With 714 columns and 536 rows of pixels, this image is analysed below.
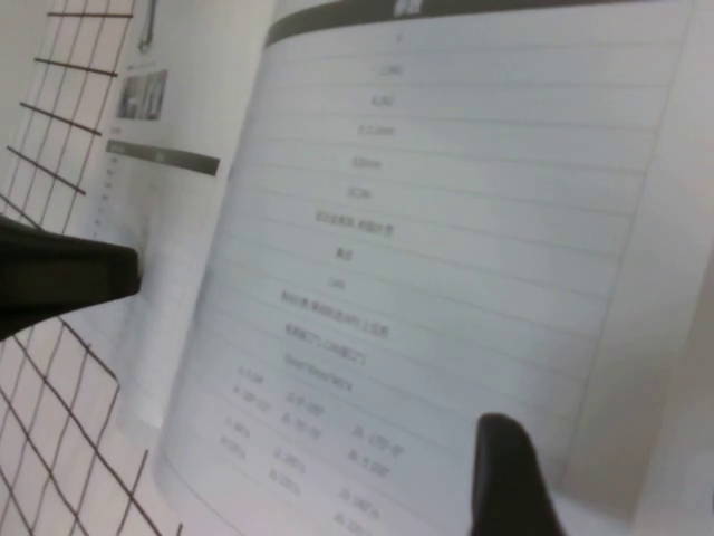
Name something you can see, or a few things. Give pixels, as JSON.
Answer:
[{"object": "page", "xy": [446, 223]}]

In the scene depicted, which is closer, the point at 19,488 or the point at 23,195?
the point at 19,488

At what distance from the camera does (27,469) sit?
42.5cm

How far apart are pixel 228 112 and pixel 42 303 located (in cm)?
11.6

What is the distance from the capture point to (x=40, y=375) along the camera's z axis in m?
0.430

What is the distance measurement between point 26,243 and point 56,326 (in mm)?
149

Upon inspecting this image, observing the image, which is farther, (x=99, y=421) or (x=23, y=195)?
(x=23, y=195)

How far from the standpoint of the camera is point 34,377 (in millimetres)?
441

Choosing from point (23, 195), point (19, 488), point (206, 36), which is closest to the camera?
point (206, 36)

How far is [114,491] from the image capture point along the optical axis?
34.1cm

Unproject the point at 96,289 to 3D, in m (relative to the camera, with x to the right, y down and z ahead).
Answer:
(-0.119, 0.003, 0.313)

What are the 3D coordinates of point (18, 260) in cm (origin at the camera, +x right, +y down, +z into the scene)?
(-14.0, -0.9, 28.4)

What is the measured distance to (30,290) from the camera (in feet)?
0.958

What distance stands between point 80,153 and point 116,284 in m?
0.204

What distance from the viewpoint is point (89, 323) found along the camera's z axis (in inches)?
14.89

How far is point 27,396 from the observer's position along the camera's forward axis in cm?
44.4

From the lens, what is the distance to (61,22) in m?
0.562
